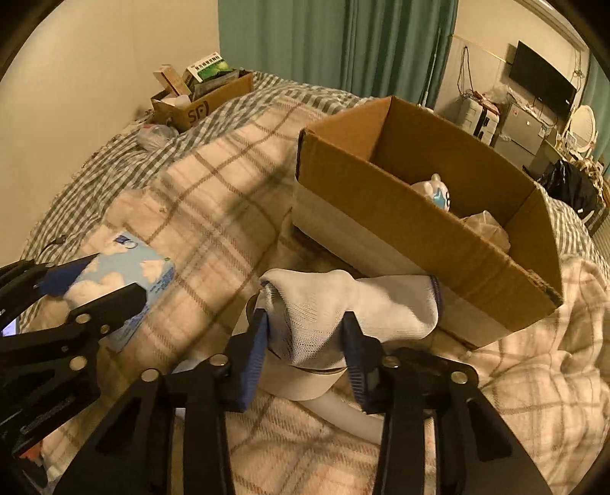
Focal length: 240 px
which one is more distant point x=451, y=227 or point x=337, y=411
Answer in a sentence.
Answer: I think point x=337, y=411.
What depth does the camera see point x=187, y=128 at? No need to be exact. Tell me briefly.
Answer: Around 38 centimetres.
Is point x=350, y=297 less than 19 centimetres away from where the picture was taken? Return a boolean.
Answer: true
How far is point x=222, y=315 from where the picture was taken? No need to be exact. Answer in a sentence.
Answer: It's about 18 centimetres away.
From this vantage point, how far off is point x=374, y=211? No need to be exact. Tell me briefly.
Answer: About 14 centimetres from the camera.
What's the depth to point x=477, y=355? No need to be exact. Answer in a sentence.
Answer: Point x=477, y=355 sits about 16 centimetres away.
